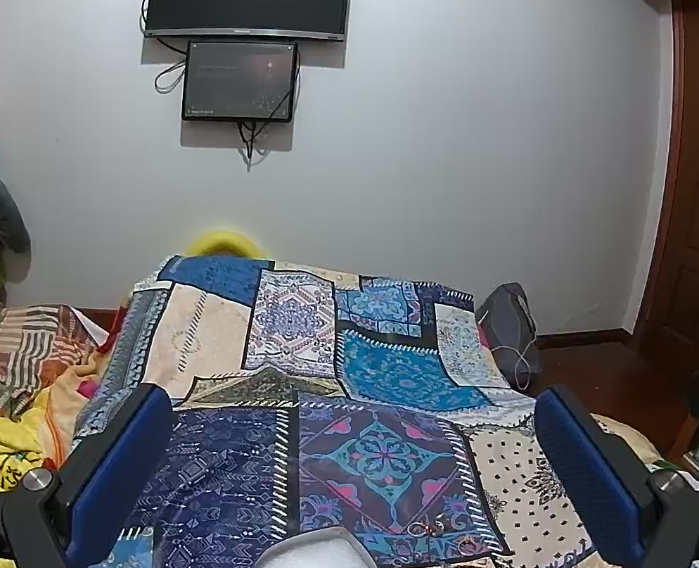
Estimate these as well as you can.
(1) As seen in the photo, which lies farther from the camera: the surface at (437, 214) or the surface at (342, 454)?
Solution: the surface at (437, 214)
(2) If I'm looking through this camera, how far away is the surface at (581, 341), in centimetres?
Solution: approximately 210cm
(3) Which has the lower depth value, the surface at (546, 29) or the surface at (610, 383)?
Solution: the surface at (546, 29)
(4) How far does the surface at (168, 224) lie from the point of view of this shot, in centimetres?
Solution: approximately 155cm
